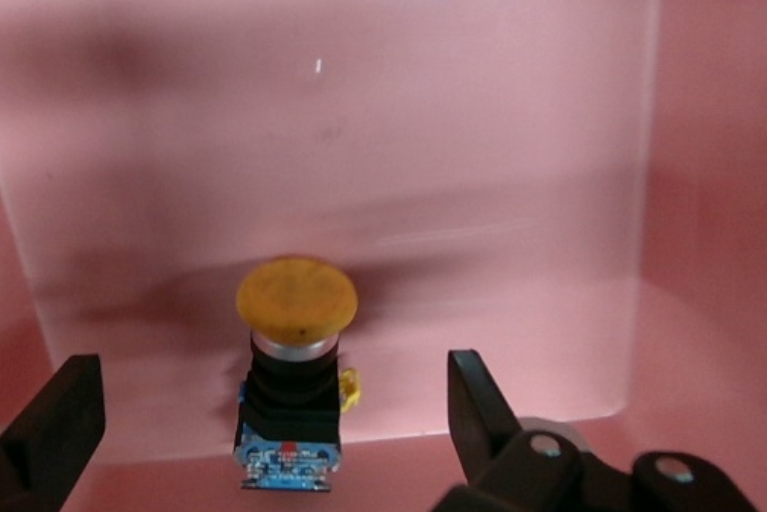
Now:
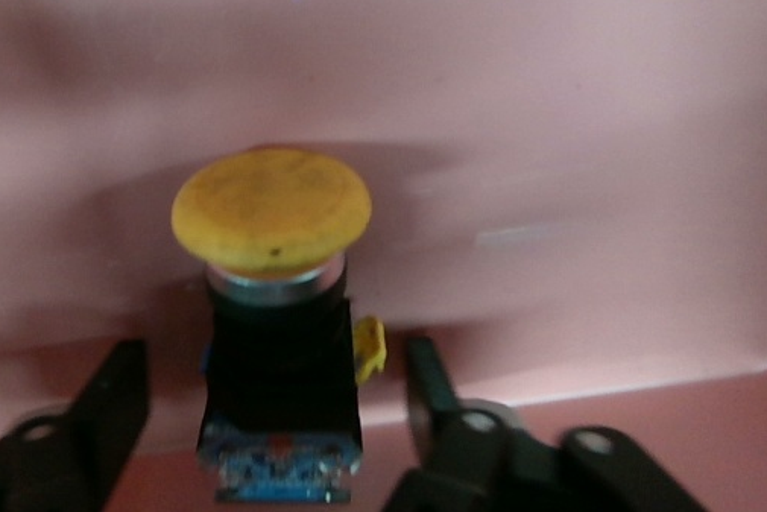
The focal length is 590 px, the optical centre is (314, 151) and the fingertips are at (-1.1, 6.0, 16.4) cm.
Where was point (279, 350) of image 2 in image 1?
[293, 388]
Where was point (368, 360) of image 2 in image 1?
[348, 397]
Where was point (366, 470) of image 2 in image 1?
[343, 470]
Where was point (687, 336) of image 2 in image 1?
[558, 391]
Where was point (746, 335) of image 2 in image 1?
[596, 391]
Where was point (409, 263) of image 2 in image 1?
[377, 333]
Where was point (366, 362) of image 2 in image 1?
[347, 398]
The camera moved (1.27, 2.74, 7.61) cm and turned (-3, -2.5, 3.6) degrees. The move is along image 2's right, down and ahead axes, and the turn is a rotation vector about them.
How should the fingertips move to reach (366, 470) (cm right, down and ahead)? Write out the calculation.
Same point in image 1: (343, 470)
Lens distortion: too large to triangulate
Estimated depth ~ 15.6 cm
Right of the camera = (x - centre x) * depth / focal length = (366 - 314) * 15.6 / 590 = 1.4 cm
Down from the camera = (y - centre y) * depth / focal length = (470 - 151) * 15.6 / 590 = 8.4 cm
From the fingertips = (right, down, depth) - fingertips = (1.4, 8.4, 15.6) - (-1.1, 6.0, 16.4) = (2.5, 2.4, -0.8) cm
Is that point where the fingertips would close? no
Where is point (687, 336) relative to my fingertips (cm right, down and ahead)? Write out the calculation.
Same point in image 1: (558, 391)
Lens distortion: small
Corrected for the turn = (558, 391) rotated by (3, 2.5, -3.6) degrees = (597, 344)
Disparity in x = 597 - 687 = -90 px
Pixels from centre = 597 - 314 = 283 px
Depth = (focal length * move right - pixels from centre * move ahead) / disparity = (590 * 1.27 - 283 * 7.61) / (-90) = (749.3 - 2153.63) / (-90) = -1404.33 / (-90) = 15.6 cm
Right of the camera ~ 10.0 cm
Down from the camera ~ 5.0 cm
From the fingertips = (right, down, depth) - fingertips = (10.0, 5.0, 15.6) - (-1.1, 6.0, 16.4) = (11.1, -1.0, -0.8) cm
Is that point where the fingertips would close? no
